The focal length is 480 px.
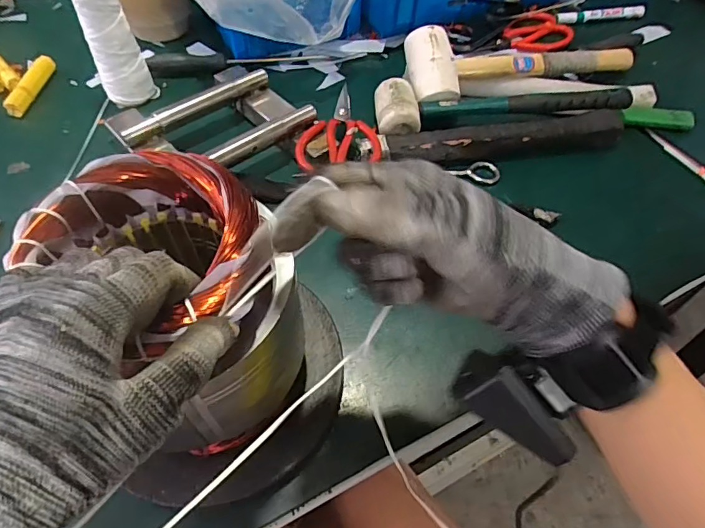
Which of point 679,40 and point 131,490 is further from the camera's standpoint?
point 679,40

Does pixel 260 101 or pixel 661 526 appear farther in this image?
pixel 260 101

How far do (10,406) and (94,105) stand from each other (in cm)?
52.4

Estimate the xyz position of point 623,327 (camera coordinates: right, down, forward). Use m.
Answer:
(0.126, 0.029, 0.223)

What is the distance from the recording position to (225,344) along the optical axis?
0.23 meters

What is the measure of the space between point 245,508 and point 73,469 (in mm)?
180

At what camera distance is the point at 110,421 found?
0.596 feet

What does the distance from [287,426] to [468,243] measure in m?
0.22

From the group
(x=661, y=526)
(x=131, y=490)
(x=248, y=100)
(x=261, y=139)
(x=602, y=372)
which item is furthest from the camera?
(x=248, y=100)

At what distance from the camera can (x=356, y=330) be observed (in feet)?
1.36

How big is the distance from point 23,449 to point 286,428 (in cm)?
20.9

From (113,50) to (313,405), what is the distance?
0.45m

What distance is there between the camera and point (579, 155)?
526 mm

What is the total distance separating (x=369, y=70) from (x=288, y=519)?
0.54 metres

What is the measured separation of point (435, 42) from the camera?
0.55m

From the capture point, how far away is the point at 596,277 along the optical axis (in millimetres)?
220

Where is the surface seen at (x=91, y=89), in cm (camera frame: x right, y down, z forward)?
(-32.7, -21.9, 60.5)

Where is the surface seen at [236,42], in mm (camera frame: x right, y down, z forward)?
(-150, -285, 622)

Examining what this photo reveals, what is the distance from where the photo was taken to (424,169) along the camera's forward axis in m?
0.23

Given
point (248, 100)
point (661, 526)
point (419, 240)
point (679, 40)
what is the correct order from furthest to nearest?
point (679, 40), point (248, 100), point (661, 526), point (419, 240)

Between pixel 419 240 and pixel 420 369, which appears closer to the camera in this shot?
pixel 419 240

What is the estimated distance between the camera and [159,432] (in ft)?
0.63

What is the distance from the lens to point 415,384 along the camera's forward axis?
0.38m
